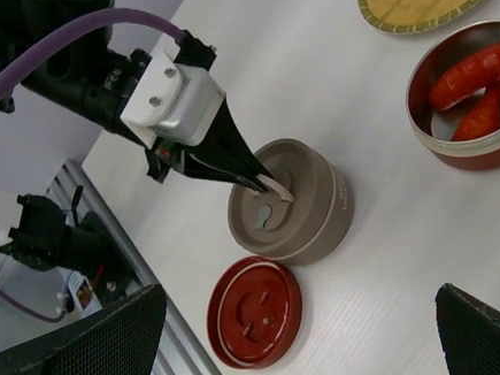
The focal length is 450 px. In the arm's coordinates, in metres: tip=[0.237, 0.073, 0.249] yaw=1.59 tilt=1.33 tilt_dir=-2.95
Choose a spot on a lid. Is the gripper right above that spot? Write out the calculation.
Lid: at (254, 313)
Going straight down, the gripper lands at: (482, 363)
Error right in the image ≈ -0.224 m
Error up in the image ≈ 0.065 m
Image right, in the arm's axes = (cos(yaw), sin(yaw)) = (cos(1.59), sin(1.59)) = (-0.019, 1.000)
Image up, in the arm's axes = (-sin(yaw), cos(yaw)) = (-1.000, -0.019)
Move = error right × image right + error up × image up = -0.224 × (-0.019, 1.000) + 0.065 × (-1.000, -0.019) = (-0.061, -0.225) m
Target = tip + move = (0.237, 0.073) + (-0.061, -0.225) = (0.176, -0.152) m
Length of the move = √((-0.061)² + (-0.225)²) = 0.233 m
Lined up (within 0.02 m)? 0.233 ≥ 0.02, so no
